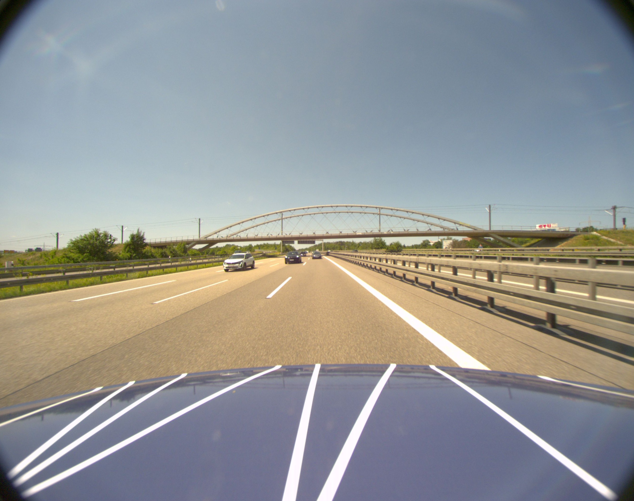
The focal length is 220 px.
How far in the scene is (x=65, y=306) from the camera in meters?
8.25

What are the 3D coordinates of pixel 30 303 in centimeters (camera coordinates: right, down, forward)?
(-1186, 206, 919)

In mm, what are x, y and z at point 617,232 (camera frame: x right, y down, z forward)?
(71692, -4833, 53329)

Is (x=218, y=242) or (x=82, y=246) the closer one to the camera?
(x=82, y=246)

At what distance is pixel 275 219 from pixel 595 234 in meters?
82.0

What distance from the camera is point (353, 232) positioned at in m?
61.0

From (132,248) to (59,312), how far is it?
42.0m

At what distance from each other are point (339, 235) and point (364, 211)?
48.1ft

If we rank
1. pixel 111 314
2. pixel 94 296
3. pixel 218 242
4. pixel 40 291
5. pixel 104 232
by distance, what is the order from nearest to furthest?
pixel 111 314, pixel 94 296, pixel 40 291, pixel 104 232, pixel 218 242

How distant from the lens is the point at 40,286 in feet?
42.8

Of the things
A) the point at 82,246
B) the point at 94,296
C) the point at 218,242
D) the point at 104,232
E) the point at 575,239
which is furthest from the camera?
the point at 218,242

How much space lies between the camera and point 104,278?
53.1ft

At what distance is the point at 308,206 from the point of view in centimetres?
6360

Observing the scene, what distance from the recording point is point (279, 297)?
26.6 feet

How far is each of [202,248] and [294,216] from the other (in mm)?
34881

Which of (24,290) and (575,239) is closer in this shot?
(24,290)

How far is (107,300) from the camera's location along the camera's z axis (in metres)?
9.08

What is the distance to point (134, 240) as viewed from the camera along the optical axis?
41.3 metres

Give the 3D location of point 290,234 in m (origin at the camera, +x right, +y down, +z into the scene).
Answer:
(-7.94, -5.40, 64.83)

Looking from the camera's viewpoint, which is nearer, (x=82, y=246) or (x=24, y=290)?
(x=24, y=290)

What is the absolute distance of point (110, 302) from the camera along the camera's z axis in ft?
28.1

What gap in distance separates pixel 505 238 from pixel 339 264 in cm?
5530

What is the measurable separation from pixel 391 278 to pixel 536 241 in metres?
80.2
